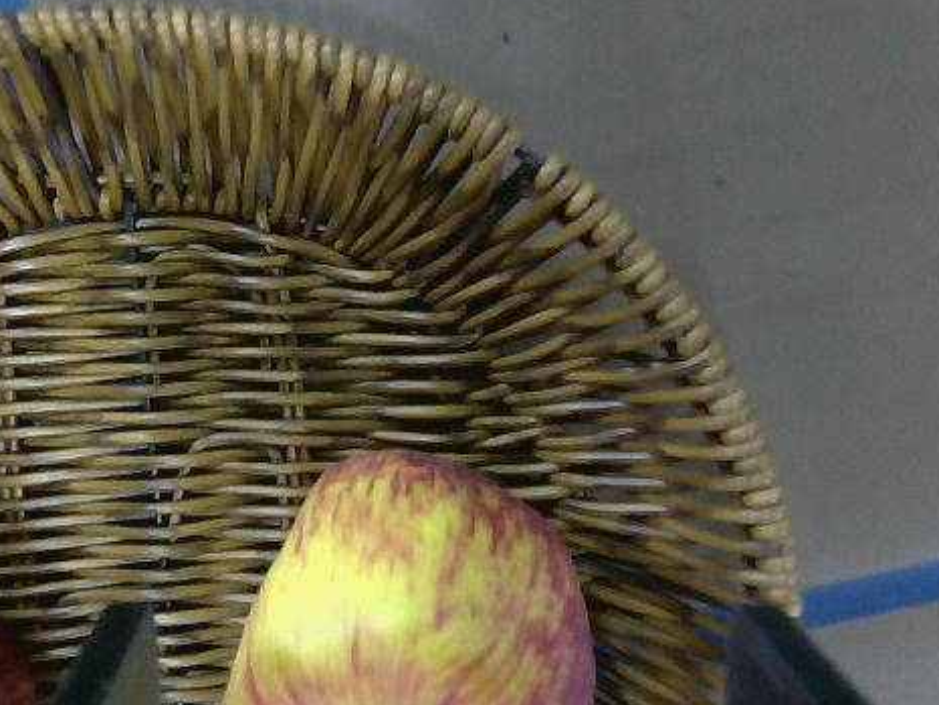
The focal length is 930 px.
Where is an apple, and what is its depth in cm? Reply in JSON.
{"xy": [400, 645], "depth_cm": 14.1}
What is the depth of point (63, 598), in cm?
20.3
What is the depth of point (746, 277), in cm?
20.9
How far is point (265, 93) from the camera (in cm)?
17.9
